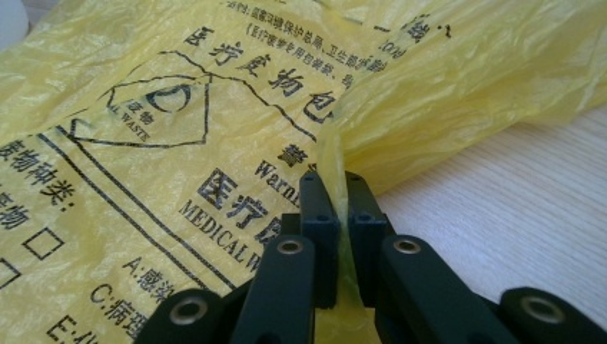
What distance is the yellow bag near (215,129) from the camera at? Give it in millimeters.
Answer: Close to 147 mm.
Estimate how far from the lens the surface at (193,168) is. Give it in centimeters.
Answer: The surface at (193,168) sits about 13.7 cm away.
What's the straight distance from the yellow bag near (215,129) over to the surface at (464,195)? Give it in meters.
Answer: That's roughly 0.117 m.
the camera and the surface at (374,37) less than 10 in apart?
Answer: Yes
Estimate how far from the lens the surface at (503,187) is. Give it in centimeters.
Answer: Somewhere near 13.5 cm.
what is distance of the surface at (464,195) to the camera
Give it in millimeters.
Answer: Depth: 136 mm.
